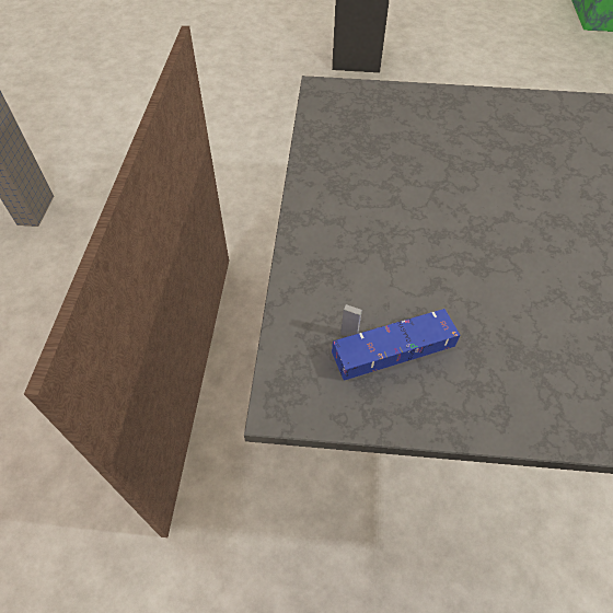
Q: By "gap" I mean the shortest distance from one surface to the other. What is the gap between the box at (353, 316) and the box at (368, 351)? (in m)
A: 0.010 metres
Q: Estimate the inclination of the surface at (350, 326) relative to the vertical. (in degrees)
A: 0 deg
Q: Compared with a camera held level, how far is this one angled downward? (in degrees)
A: 55 deg
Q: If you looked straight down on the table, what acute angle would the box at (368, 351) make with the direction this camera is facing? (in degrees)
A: 70 deg
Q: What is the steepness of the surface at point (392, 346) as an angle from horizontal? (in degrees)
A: 0 deg
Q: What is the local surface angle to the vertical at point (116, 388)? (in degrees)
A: 0 deg
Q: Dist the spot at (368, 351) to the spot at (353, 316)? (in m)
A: 0.062 metres
